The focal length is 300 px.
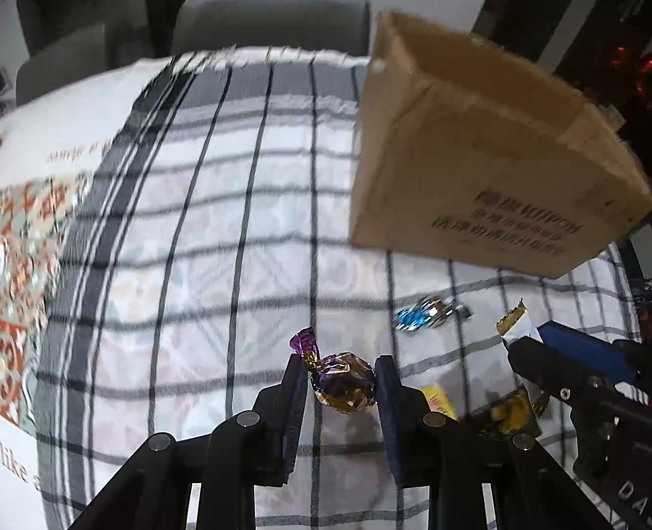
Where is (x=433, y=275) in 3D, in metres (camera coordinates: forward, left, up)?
(0.240, -0.090, -0.008)

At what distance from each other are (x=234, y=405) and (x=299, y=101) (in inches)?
13.25

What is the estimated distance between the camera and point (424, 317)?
207 mm

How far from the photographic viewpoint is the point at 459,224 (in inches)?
7.65

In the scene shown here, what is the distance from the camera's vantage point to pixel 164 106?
0.318m

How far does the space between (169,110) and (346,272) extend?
314mm

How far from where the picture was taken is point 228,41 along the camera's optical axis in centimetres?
41.5

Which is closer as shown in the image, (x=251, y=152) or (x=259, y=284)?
(x=259, y=284)

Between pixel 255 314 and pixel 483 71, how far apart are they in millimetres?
287

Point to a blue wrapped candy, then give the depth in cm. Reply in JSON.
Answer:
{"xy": [425, 315], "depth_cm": 20.7}

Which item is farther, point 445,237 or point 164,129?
point 164,129

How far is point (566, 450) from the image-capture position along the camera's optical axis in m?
0.173

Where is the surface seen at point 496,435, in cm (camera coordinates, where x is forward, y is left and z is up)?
(17.1, -12.7, -12.6)

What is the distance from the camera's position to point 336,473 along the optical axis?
16.3 centimetres

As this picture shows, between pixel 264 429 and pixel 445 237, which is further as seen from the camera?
pixel 445 237

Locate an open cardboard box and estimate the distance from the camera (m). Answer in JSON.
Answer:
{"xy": [486, 152], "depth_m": 0.134}

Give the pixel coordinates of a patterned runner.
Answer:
(8, 249)

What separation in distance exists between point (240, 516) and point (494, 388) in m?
0.223

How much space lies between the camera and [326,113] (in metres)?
0.325

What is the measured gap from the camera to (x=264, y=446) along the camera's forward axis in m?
0.071

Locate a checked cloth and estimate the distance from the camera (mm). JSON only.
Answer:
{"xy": [227, 259], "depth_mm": 227}
